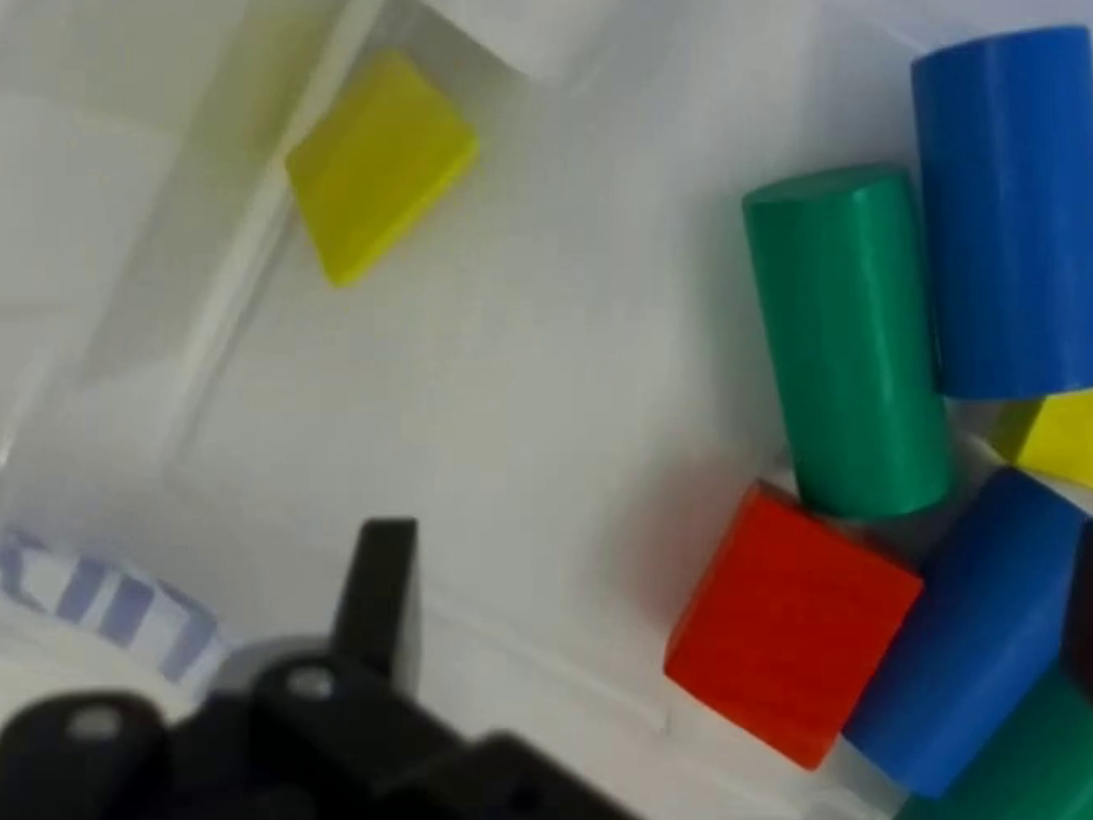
Prompt: In a Cartesian frame with y pointing up over the image, would subtracting the y of the orange-red block at column 802, row 600 from the y of the blue cylinder at column 1006, row 91 give a negative or positive number?
Response: positive

Prompt: If the blue cylinder at column 1006, row 91 were shoved straight toward the green cylinder at column 830, row 222, which way would it slide in the camera's view, right or left?
Response: left

Prompt: Suppose the orange-red block at column 802, row 600 was accidentally set down in the blue cylinder at column 1006, row 91's spot. To return it, should it go right or left in this view?
Response: left

Prompt: The green cylinder at column 830, row 222 lands on which side, left or right, if the image is flipped top-to-bottom?
Response: right

